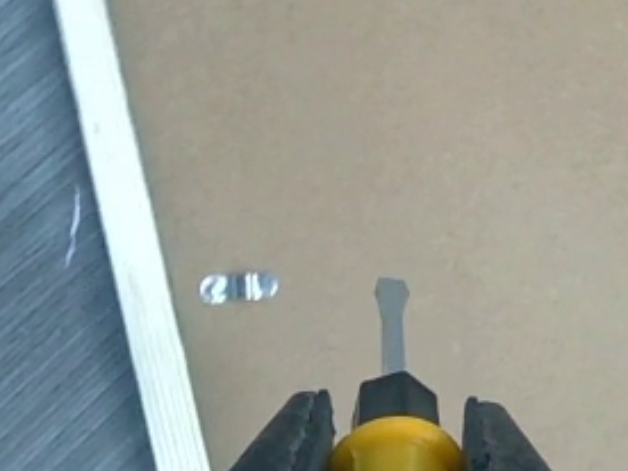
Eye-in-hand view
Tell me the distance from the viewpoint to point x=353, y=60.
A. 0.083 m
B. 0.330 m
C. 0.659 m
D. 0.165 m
B.
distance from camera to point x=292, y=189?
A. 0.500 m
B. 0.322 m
B.
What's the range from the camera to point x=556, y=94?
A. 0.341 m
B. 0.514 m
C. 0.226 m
A.
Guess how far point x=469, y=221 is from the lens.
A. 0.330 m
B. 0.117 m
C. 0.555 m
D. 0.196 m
A.
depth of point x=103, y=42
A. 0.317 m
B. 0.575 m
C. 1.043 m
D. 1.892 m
A.
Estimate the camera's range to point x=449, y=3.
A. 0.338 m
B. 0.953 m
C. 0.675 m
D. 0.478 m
A.
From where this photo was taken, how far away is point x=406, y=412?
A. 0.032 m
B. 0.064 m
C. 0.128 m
C.
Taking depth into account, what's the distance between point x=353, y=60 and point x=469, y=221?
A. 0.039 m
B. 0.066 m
B.
